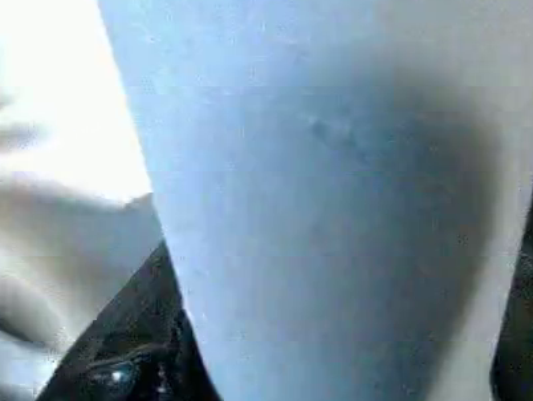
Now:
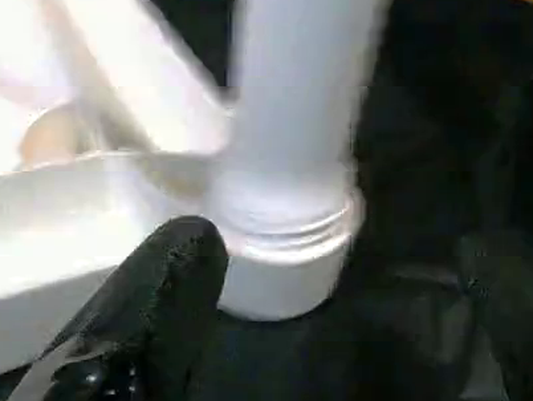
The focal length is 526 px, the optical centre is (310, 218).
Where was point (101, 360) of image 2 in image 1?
on the gripper
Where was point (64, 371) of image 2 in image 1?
on the gripper
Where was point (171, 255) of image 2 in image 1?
on the gripper
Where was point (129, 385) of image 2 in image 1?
on the gripper
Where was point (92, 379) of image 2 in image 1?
on the gripper
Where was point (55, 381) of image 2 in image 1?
on the gripper
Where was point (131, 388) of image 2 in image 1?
on the gripper
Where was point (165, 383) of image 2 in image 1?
on the gripper
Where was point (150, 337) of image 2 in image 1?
on the gripper
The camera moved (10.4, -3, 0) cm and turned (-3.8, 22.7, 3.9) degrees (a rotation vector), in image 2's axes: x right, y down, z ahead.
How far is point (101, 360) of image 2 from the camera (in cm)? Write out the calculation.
Match in image 1: it moves with the camera, so can't triangulate
Depth: about 6.4 cm
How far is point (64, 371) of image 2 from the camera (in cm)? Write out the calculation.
Match in image 1: it moves with the camera, so can't triangulate
Depth: about 6.3 cm
